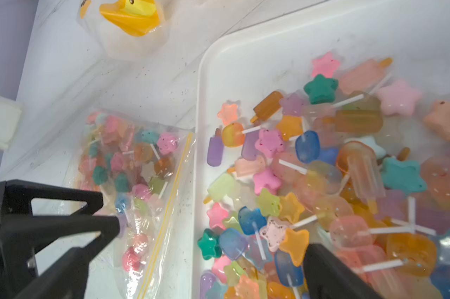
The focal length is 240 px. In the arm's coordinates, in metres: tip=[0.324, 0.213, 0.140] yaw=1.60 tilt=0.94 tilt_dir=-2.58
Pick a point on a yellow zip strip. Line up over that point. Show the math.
Yellow zip strip: pixel (174, 187)
Spot straight below the gripper: (272, 233)
Error right in the picture ≈ -0.109 m
Error up in the picture ≈ 0.035 m
Picture right, in the arm's axes = (cos(yaw), sin(yaw)) = (cos(1.60), sin(1.60)) = (-0.029, 1.000)
Picture up, in the arm's axes = (-sin(yaw), cos(yaw)) = (-1.000, -0.029)
Move = error right × picture right + error up × picture up = -0.109 × (-0.029, 1.000) + 0.035 × (-1.000, -0.029) = (-0.032, -0.110) m
Goal = tip + move = (0.324, 0.213) + (-0.032, -0.110) = (0.292, 0.103) m
Distance to move = √((-0.032)² + (-0.110)²) = 0.115 m
Lined up before moving (within 0.02 m)? 0.115 ≥ 0.02, so no
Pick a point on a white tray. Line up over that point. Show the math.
White tray: pixel (449, 18)
Spot straight below the gripper: (272, 233)
Error right in the picture ≈ 0.124 m
Error up in the picture ≈ 0.131 m
Picture right, in the arm's axes = (cos(yaw), sin(yaw)) = (cos(1.60), sin(1.60)) = (-0.029, 1.000)
Picture up, in the arm's axes = (-sin(yaw), cos(yaw)) = (-1.000, -0.029)
Move = error right × picture right + error up × picture up = 0.124 × (-0.029, 1.000) + 0.131 × (-1.000, -0.029) = (-0.135, 0.120) m
Goal = tip + move = (0.324, 0.213) + (-0.135, 0.120) = (0.189, 0.333) m
Distance to move = √((-0.135)² + 0.120²) = 0.181 m
Lined up before moving (within 0.02 m)? 0.181 ≥ 0.02, so no
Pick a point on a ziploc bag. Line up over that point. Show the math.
Ziploc bag: pixel (132, 161)
Spot straight below the gripper: (272, 233)
Error right in the picture ≈ -0.165 m
Error up in the picture ≈ 0.065 m
Picture right, in the arm's axes = (cos(yaw), sin(yaw)) = (cos(1.60), sin(1.60)) = (-0.029, 1.000)
Picture up, in the arm's axes = (-sin(yaw), cos(yaw)) = (-1.000, -0.029)
Move = error right × picture right + error up × picture up = -0.165 × (-0.029, 1.000) + 0.065 × (-1.000, -0.029) = (-0.060, -0.167) m
Goal = tip + move = (0.324, 0.213) + (-0.060, -0.167) = (0.264, 0.046) m
Distance to move = √((-0.060)² + (-0.167)²) = 0.177 m
Lined up before moving (within 0.02 m)? 0.177 ≥ 0.02, so no
